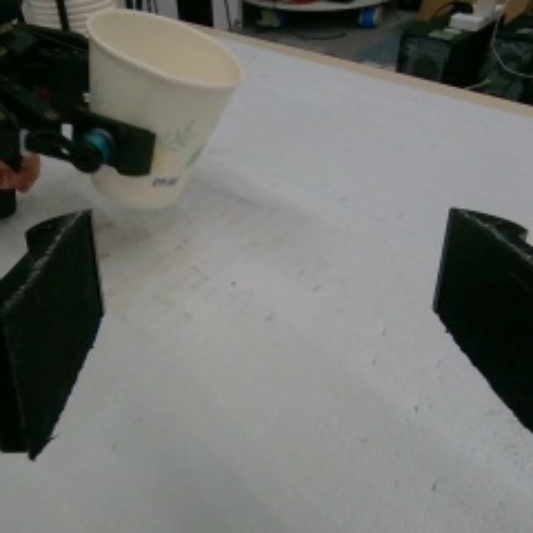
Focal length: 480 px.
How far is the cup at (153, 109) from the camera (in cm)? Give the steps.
Real size ~ 6.4 cm
Edge pixels: (92, 109), (223, 109)
Apparent size = 223 - 92 = 131 px
Distance = focal length * real size / apparent size = 480 * 6.4 / 131 = 23.5 cm
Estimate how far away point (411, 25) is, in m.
1.495
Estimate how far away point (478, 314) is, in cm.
9.6
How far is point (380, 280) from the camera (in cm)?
26.1
